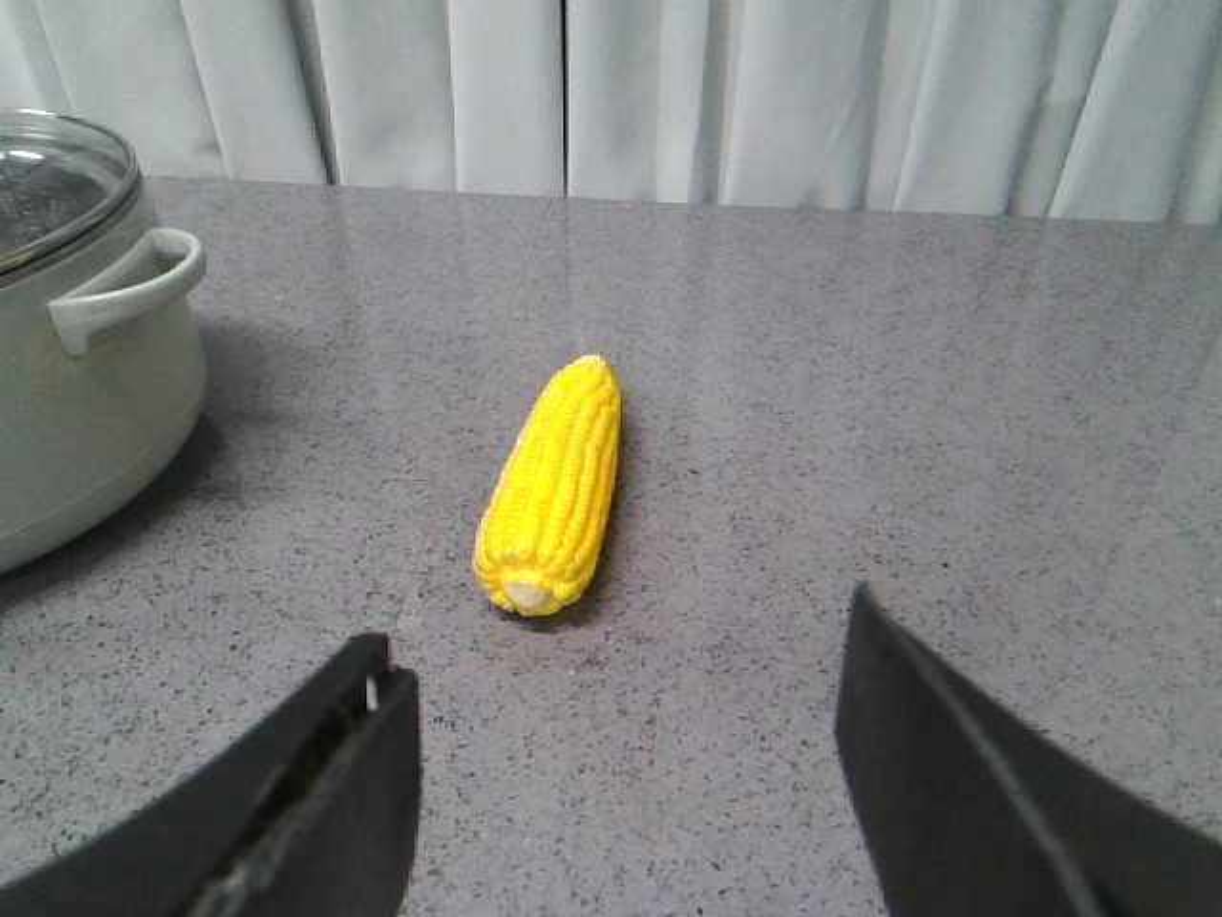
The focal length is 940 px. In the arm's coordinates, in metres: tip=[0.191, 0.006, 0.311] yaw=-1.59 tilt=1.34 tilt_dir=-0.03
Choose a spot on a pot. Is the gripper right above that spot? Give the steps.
Pot: at (100, 339)
Spot straight below the gripper: below the picture
Error right in the picture ≈ -0.208 m
Error up in the picture ≈ 0.262 m
Picture right, in the arm's axes = (cos(yaw), sin(yaw)) = (cos(-1.59), sin(-1.59)) = (-0.019, -1.000)
Picture up, in the arm's axes = (-sin(yaw), cos(yaw)) = (1.000, -0.019)
Move = error right · picture right + error up · picture up = -0.208 · (-0.019, -1.000) + 0.262 · (1.000, -0.019) = (0.266, 0.203) m
New position = tip + move = (0.191, 0.006) + (0.266, 0.203) = (0.457, 0.209) m
Length of the move = √(0.266² + 0.203²) = 0.335 m
Lined up (within 0.02 m)? 0.335 ≥ 0.02, so no
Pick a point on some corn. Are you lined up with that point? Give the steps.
Corn: at (545, 516)
Spot straight below the gripper: below the picture
Error right in the picture ≈ -0.030 m
Error up in the picture ≈ 0.221 m
Picture right, in the arm's axes = (cos(yaw), sin(yaw)) = (cos(-1.59), sin(-1.59)) = (-0.019, -1.000)
Picture up, in the arm's axes = (-sin(yaw), cos(yaw)) = (1.000, -0.019)
Move = error right · picture right + error up · picture up = -0.030 · (-0.019, -1.000) + 0.221 · (1.000, -0.019) = (0.222, 0.026) m
New position = tip + move = (0.191, 0.006) + (0.222, 0.026) = (0.413, 0.032) m
Length of the move = √(0.222² + 0.026²) = 0.224 m
Lined up (within 0.02 m)? 0.224 ≥ 0.02, so no
